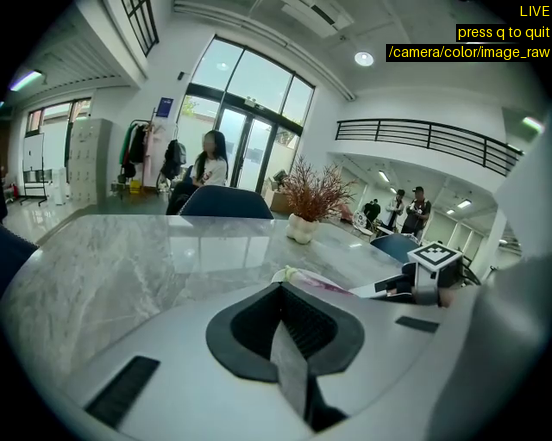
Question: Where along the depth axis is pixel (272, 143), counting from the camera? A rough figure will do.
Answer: Approximately 3.55m

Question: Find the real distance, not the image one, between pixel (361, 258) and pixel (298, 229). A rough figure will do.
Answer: Approximately 0.27m

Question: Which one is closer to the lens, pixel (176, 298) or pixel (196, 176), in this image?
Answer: Pixel (176, 298)

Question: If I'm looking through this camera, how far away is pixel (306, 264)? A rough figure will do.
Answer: Approximately 0.32m

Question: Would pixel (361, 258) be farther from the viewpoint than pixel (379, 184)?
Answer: No

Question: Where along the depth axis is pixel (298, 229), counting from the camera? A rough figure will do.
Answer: Approximately 0.41m

